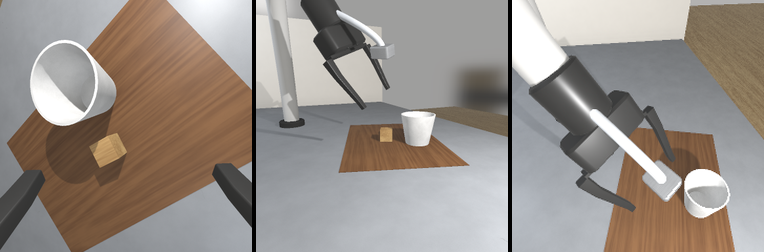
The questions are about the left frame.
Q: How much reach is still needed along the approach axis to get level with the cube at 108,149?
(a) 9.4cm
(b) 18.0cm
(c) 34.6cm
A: (a) 9.4cm
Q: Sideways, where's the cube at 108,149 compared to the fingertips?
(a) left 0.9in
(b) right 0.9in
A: (a) left 0.9in
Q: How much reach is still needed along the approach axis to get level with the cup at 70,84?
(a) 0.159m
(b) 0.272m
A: (a) 0.159m
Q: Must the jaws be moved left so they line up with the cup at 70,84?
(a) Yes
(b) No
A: (a) Yes
